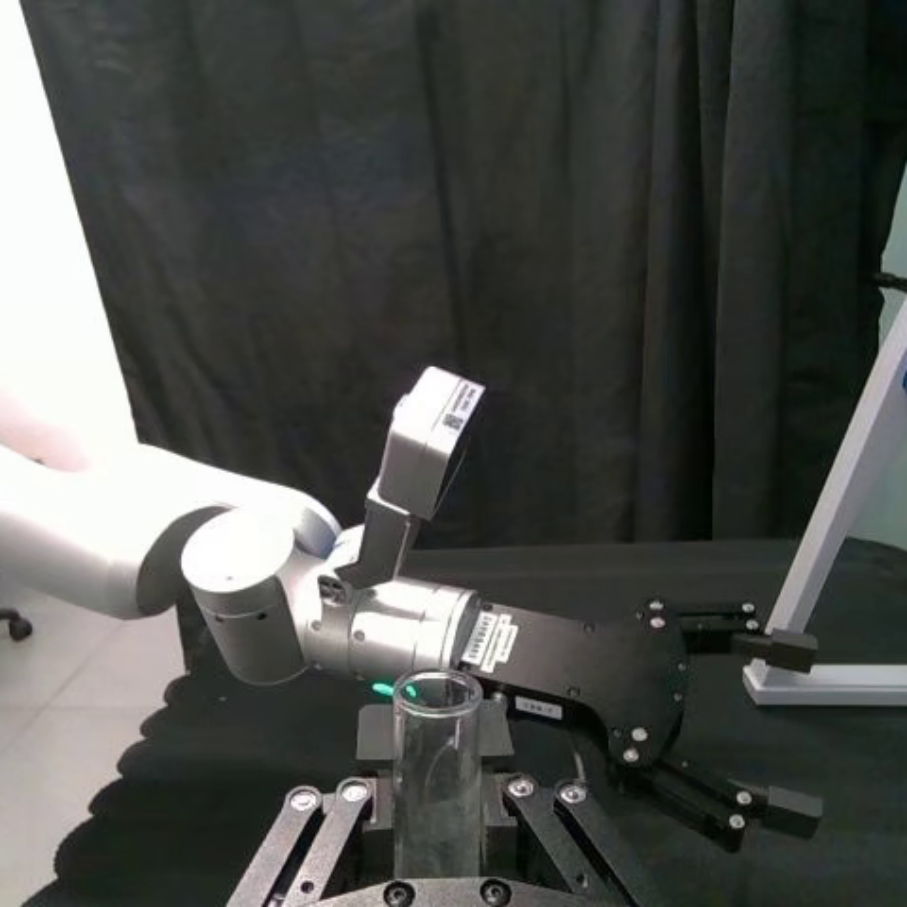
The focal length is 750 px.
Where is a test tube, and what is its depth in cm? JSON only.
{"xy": [431, 822], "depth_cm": 14.2}
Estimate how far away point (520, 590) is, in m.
0.64
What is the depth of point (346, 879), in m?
0.14
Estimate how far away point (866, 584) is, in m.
0.59
